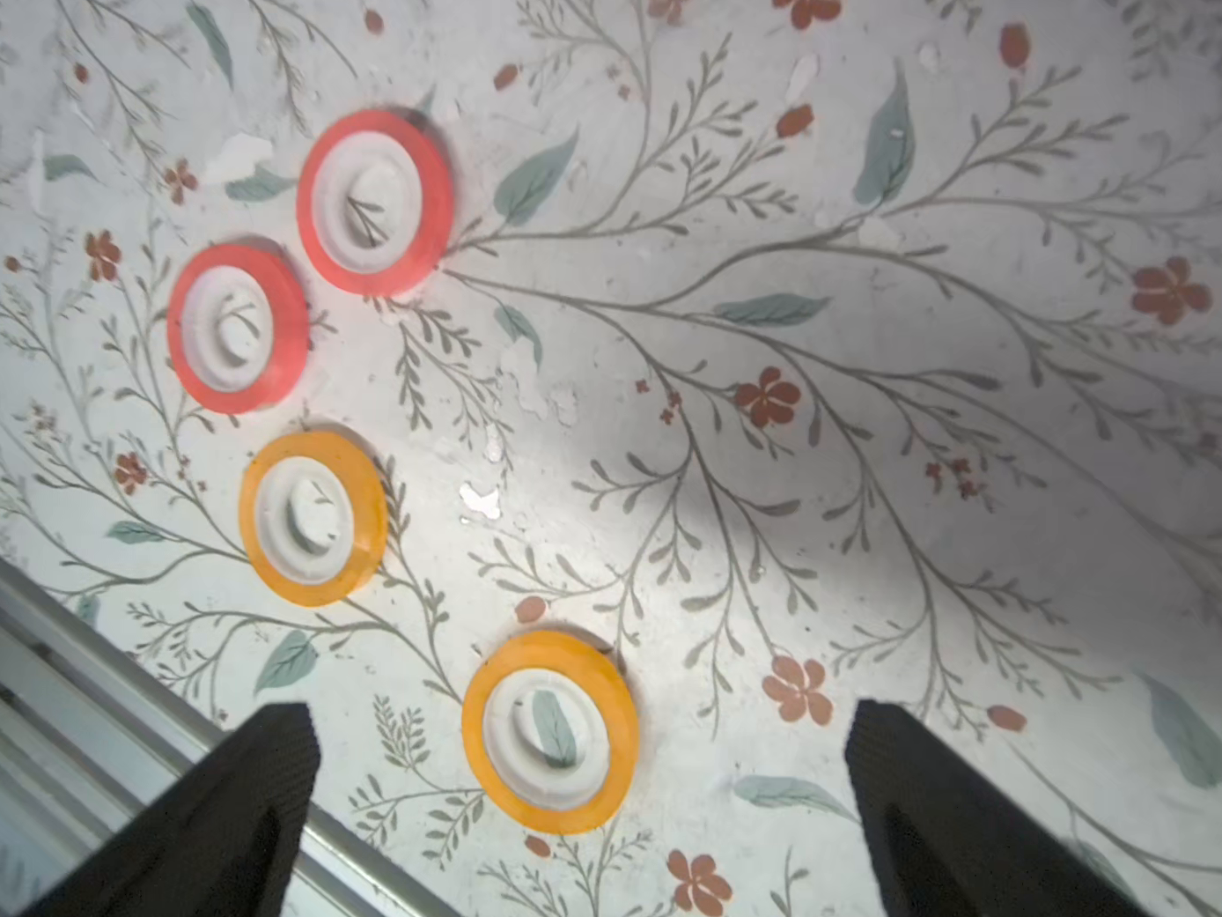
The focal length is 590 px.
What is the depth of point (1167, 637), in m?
0.137
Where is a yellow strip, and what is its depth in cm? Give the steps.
Pixel: (555, 651)
Edges: (550, 631), (550, 833)
Span in the image = 833 − 631 = 202 px
Real span ≈ 5.9 cm
Depth = focal length × real span ÷ span in the image = 590 × 5.9 ÷ 202 = 17.2 cm
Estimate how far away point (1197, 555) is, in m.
0.135
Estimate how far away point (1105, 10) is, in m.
0.134
